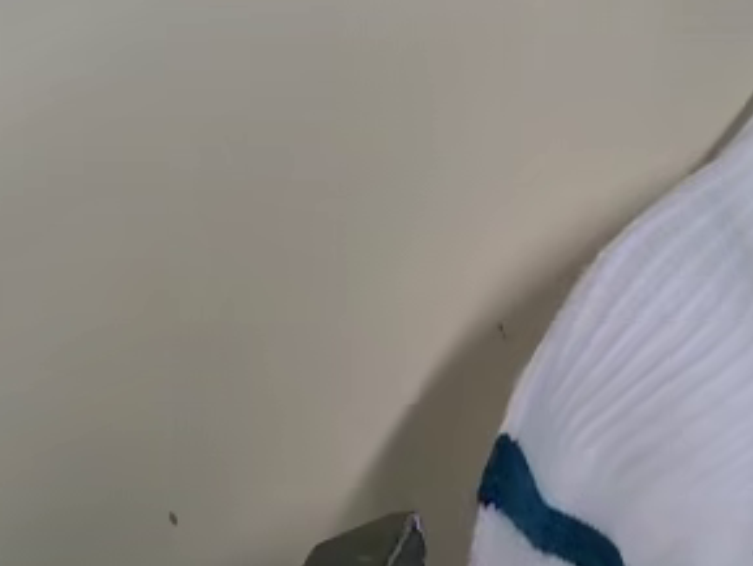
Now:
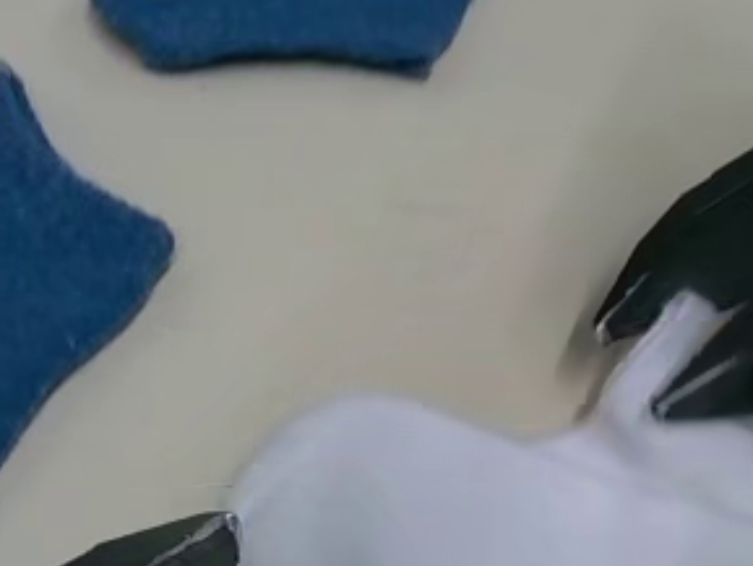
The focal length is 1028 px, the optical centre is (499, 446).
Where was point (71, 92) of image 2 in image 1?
out of view
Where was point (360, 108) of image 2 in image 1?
out of view
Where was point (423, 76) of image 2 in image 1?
out of view
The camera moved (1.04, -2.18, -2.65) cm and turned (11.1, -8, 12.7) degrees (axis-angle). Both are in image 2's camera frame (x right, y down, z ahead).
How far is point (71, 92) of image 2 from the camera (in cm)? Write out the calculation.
Same point in image 1: out of view, so can't triangulate
Depth ≈ 25.1 cm
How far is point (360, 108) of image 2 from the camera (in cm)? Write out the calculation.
Same point in image 1: out of view, so can't triangulate
Depth ≈ 26.5 cm
